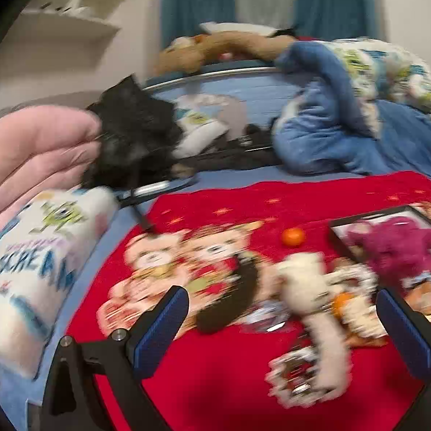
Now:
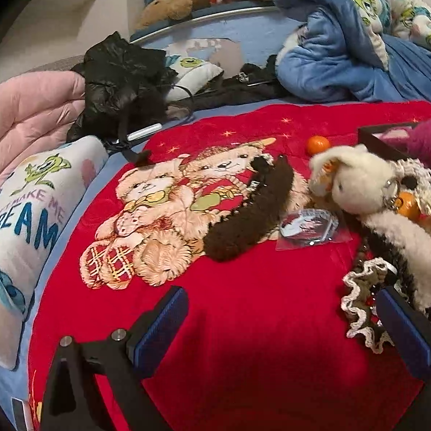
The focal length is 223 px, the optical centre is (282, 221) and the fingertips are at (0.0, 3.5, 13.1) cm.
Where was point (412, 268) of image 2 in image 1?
[319, 360]
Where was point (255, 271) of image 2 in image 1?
[225, 344]
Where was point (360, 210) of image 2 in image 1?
[298, 313]
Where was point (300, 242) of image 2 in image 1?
[257, 329]
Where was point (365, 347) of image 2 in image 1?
[277, 403]
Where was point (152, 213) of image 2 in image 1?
[156, 286]
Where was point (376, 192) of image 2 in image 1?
[308, 303]
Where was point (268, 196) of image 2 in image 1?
[242, 290]
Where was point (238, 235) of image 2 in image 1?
[216, 318]
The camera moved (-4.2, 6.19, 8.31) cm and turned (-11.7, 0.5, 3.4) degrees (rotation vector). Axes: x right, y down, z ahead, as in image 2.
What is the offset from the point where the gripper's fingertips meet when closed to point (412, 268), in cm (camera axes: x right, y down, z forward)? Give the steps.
Match in image 1: (319, 360)
Lens distortion: too large to triangulate
Depth ≈ 12.1 cm
Right of the camera ≈ 8.2 cm
Down from the camera ≈ 3.0 cm
Offset = (right, down, depth) - fingertips = (8.2, 3.0, 12.1) - (0.0, 3.5, 13.1) = (8.2, -0.5, -1.0) cm
Between the fingers? no
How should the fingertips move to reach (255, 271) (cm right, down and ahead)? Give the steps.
Match in image 1: (225, 344)
Lens distortion: too large to triangulate
Depth ≈ 17.1 cm
Right of the camera = (x - centre x) · depth / focal length = (255 - 282) · 17.1 / 223 = -2.1 cm
Down from the camera = (y - centre y) · depth / focal length = (271 - 221) · 17.1 / 223 = 3.8 cm
Offset = (right, down, depth) - fingertips = (-2.1, 3.8, 17.1) - (0.0, 3.5, 13.1) = (-2.1, 0.3, 4.0) cm
Between the fingers? no
